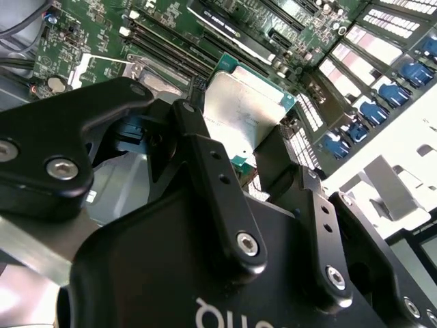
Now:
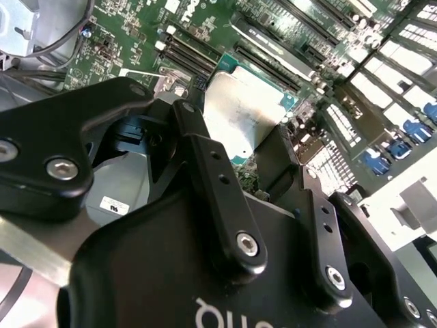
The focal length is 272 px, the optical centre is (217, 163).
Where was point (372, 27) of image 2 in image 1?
[337, 13]
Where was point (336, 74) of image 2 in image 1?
[304, 60]
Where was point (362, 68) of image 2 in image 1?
[329, 55]
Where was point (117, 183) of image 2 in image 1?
hidden
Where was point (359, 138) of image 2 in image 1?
[321, 122]
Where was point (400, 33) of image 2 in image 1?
[365, 19]
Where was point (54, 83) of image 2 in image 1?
[25, 71]
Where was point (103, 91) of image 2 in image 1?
on the gripper
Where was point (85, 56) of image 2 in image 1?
[52, 43]
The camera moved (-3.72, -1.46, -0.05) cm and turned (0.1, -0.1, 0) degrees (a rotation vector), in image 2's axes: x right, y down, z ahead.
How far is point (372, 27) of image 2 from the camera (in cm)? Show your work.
In image 1: (337, 13)
Lens distortion: small
With the camera's turn undone = (337, 13) rotated by (-0.1, 0.1, 0) degrees = (337, 14)
Parallax in x = 337 - 372 = -35 px
Pixels from centre = 337 - 217 = 120 px
Depth = (focal length * move right - pixels from centre * move ahead) / parallax = (272 * (-3.72) - 120 * (-0.05)) / (-35) = (-1011.84 - (-6)) / (-35) = -1005.84 / (-35) = 28.7 cm
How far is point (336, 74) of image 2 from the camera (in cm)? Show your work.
In image 1: (304, 60)
Lens distortion: small
With the camera's turn undone = (304, 60) rotated by (-0.1, 0.1, 0) degrees = (304, 60)
Parallax in x = 304 - 336 = -32 px
Pixels from centre = 304 - 217 = 87 px
Depth = (focal length * move right - pixels from centre * move ahead) / parallax = (272 * (-3.72) - 87 * (-0.05)) / (-32) = (-1011.84 - (-4.35)) / (-32) = -1007.49 / (-32) = 31.5 cm
